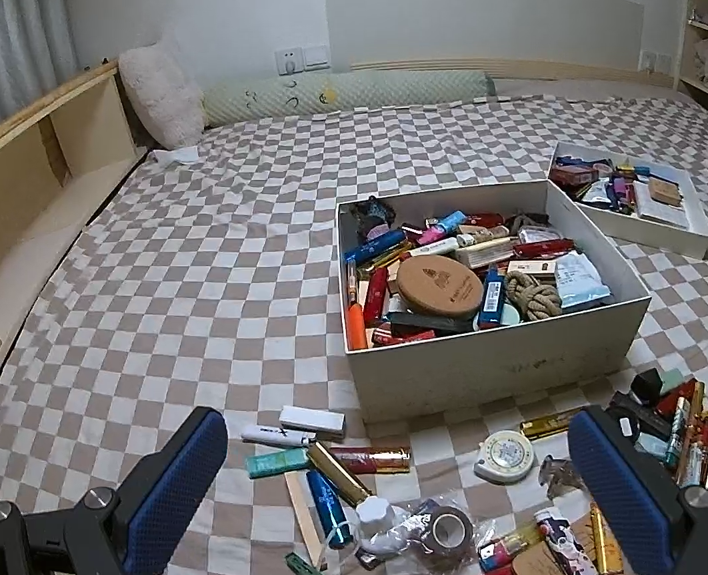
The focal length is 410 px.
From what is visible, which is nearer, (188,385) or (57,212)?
(188,385)

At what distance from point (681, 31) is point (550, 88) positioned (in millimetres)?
773

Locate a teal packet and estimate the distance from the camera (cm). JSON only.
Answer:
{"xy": [277, 463], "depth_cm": 36.7}

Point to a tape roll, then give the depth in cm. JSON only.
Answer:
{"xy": [450, 530], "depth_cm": 28.0}

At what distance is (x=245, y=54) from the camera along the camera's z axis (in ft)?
3.737

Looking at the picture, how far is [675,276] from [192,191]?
936 millimetres

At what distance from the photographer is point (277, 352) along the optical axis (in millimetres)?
496

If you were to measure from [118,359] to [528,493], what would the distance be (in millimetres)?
518

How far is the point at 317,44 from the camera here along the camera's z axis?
113.9cm

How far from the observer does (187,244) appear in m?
0.686

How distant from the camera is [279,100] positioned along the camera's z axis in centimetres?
112.9

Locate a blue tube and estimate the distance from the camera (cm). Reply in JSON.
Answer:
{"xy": [327, 508], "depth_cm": 32.7}

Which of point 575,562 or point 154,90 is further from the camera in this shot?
point 154,90

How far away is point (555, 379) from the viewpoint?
1.285ft

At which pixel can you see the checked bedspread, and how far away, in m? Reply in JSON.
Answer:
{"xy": [145, 303], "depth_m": 0.574}

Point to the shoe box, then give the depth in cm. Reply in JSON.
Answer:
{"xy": [499, 363], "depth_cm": 36.2}

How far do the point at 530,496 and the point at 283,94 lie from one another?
3.894ft

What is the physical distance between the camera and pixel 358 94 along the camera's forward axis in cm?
112.9

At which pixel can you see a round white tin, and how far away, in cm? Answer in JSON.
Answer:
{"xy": [505, 456], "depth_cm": 34.0}

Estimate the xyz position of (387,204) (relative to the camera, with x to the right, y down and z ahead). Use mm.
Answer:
(44, -112, 540)

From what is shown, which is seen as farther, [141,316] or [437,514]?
[141,316]

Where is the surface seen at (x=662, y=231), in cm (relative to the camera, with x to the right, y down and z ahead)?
(50.3, -9.5, 52.9)

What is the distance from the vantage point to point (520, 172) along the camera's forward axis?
764 millimetres
